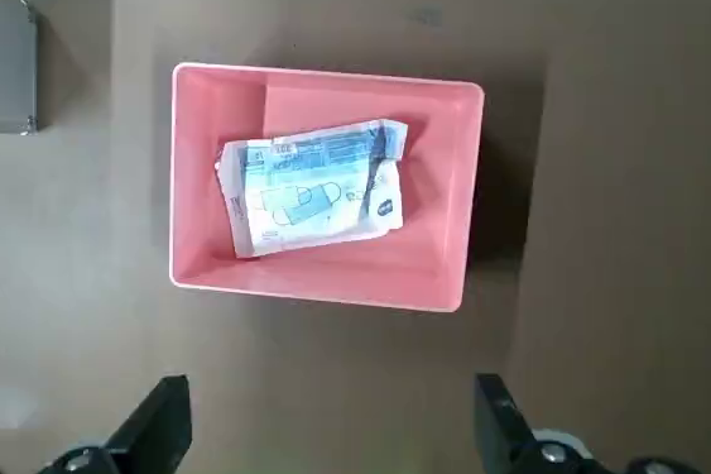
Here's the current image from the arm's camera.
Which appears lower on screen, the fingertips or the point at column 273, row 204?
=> the fingertips
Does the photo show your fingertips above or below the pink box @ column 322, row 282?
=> below
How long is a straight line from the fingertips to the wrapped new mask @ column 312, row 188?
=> 442mm
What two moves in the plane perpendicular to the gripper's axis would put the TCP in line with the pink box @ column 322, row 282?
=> left: 39mm, then down: 79mm
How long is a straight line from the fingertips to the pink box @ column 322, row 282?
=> 414mm
